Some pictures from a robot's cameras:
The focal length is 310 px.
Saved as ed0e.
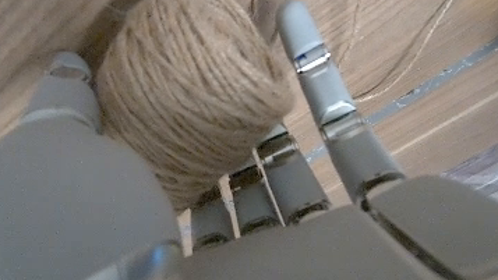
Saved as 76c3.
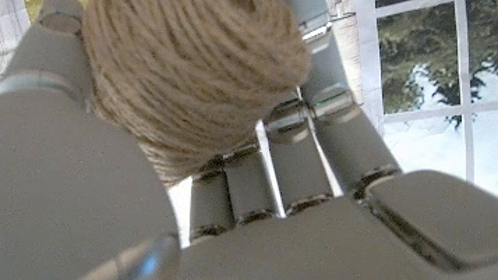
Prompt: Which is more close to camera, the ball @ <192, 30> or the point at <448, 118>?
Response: the ball @ <192, 30>

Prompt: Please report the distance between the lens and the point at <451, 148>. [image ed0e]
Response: 439 millimetres

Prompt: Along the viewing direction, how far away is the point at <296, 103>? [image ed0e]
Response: 229 millimetres

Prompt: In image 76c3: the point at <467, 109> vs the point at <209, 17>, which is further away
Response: the point at <467, 109>

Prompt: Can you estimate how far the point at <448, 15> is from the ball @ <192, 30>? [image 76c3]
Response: 430 millimetres

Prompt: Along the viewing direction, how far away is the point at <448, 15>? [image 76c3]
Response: 415 millimetres

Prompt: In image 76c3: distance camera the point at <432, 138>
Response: 432 millimetres

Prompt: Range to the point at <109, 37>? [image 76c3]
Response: 80 millimetres

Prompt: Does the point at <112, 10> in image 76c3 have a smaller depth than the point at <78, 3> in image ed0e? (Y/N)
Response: Y

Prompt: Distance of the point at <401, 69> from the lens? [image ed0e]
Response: 254 millimetres

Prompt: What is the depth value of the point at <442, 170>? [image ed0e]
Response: 504 millimetres

